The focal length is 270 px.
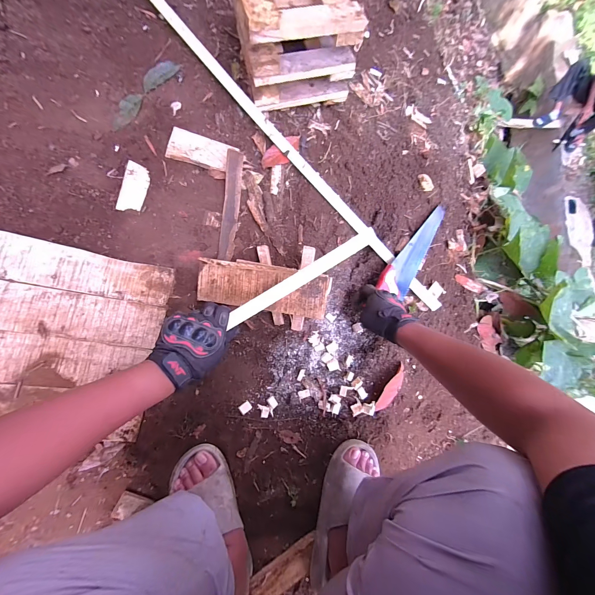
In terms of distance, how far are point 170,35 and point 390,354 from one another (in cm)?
96.2

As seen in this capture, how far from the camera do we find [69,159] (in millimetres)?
572

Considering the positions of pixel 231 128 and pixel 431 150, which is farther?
pixel 431 150

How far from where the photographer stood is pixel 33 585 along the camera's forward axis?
0.209 meters

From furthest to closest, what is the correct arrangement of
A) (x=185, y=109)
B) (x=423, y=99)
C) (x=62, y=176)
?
1. (x=423, y=99)
2. (x=185, y=109)
3. (x=62, y=176)

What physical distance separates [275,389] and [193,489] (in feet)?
0.791

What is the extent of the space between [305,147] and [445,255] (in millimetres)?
484

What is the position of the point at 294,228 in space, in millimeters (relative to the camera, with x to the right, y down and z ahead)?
(-7, -171, 674)

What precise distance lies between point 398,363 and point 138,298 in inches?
24.40

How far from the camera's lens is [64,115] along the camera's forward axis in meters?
0.572

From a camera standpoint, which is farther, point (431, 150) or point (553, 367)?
point (431, 150)

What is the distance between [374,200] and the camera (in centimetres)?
71.2

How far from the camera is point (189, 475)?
1.765ft

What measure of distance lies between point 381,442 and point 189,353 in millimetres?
506

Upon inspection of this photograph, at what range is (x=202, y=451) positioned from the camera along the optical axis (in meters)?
0.553

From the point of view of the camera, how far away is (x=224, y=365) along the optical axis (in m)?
0.619

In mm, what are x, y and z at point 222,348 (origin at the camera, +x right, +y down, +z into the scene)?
(-127, 86, 461)

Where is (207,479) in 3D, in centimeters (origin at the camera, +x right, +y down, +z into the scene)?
(-17.8, 35.9, 53.8)

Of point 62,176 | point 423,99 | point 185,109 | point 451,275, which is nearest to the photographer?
point 62,176

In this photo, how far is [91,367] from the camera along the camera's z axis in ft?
1.731

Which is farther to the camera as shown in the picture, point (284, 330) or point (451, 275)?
point (451, 275)

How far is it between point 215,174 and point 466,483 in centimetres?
70.9

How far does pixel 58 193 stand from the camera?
1.854ft
